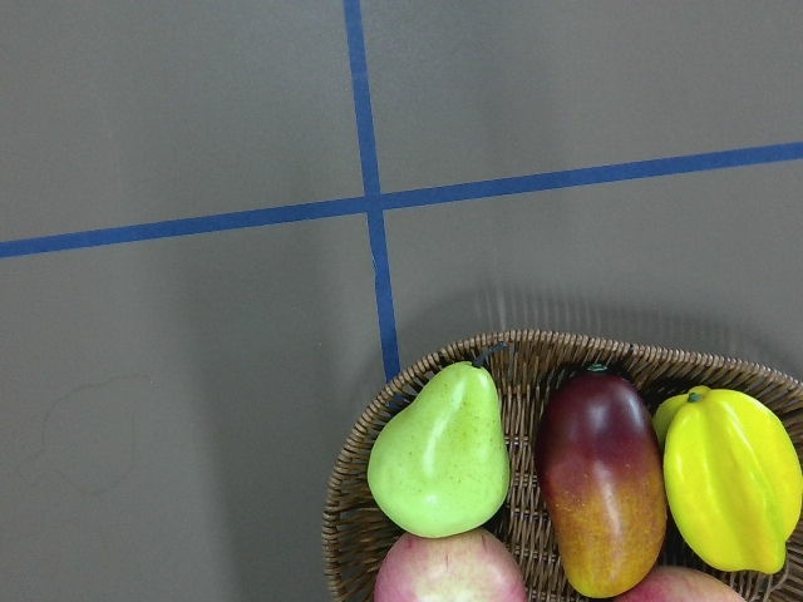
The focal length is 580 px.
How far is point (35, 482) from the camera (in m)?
0.375
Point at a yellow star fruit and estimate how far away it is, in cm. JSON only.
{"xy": [732, 475], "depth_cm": 28.3}
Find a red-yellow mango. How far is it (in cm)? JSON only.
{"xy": [604, 483], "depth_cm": 29.2}
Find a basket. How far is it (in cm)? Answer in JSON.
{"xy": [527, 350], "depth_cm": 32.4}
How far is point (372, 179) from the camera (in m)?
0.360
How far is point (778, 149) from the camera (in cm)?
34.9
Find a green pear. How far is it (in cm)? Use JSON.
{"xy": [443, 453], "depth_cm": 28.8}
